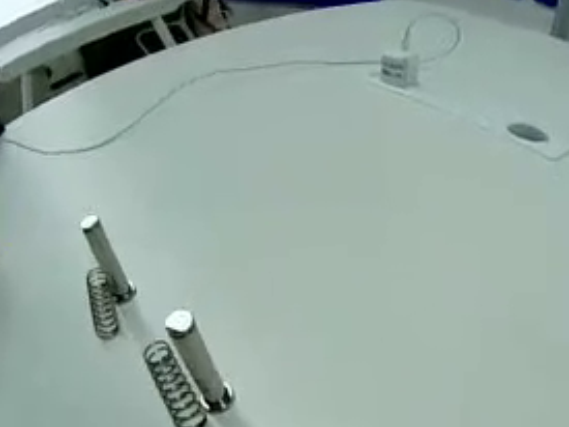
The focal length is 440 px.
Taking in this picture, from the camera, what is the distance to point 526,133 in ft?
1.258

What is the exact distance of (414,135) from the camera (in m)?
0.386

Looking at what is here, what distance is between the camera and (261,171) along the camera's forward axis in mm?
359

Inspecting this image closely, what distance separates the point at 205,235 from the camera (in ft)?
0.983

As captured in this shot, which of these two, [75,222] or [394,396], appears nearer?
[394,396]

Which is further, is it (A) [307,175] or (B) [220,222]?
(A) [307,175]

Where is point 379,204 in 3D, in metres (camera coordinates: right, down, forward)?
(0.066, -0.007, 0.303)

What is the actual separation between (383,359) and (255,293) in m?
0.085

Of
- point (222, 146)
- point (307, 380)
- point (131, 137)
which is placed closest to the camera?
point (307, 380)

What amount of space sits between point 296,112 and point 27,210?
0.955 ft

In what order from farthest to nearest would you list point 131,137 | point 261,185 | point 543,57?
point 543,57 > point 131,137 > point 261,185

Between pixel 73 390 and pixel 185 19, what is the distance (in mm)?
2471

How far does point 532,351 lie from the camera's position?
18.8cm

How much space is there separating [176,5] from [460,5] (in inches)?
59.21

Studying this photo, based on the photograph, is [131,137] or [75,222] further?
[131,137]

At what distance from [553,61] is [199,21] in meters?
2.189

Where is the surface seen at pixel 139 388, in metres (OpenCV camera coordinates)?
(-0.080, 0.085, 0.207)

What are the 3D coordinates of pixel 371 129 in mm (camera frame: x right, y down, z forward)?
(78, -81, 402)

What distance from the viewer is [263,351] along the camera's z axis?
0.704 feet

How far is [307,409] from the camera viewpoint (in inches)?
7.25

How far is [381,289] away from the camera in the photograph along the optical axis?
238 mm

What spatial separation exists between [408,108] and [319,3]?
3.095m

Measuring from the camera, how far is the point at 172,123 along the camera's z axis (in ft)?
1.566
